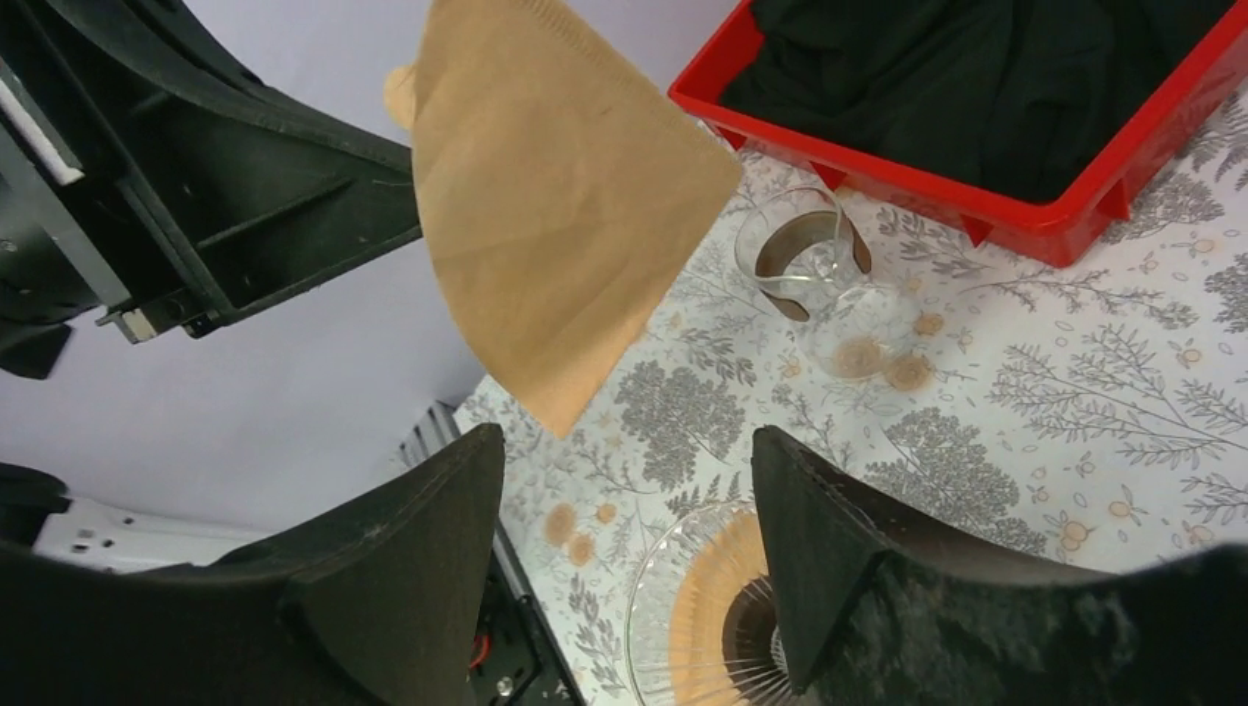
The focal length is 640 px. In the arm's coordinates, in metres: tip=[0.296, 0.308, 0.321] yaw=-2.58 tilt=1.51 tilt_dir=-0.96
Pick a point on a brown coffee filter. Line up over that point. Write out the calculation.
Brown coffee filter: at (579, 183)
Going straight down, the gripper lands at: (970, 650)
Offset right in the picture ≈ -0.007 m
Offset up in the picture ≈ 0.082 m
Picture right, in the arm's axes = (cos(yaw), sin(yaw)) = (cos(-2.58), sin(-2.58)) = (-0.846, -0.533)
Picture up, in the arm's axes = (-sin(yaw), cos(yaw)) = (0.533, -0.846)
Move = offset right × picture right + offset up × picture up = -0.007 × (-0.846, -0.533) + 0.082 × (0.533, -0.846) = (0.050, -0.066) m
New position = tip + move = (0.296, 0.308) + (0.050, -0.066) = (0.346, 0.242) m
Length of the move = √(0.050² + (-0.066)²) = 0.083 m
Lined up before the move (within 0.02 m)? 0.083 ≥ 0.02, so no
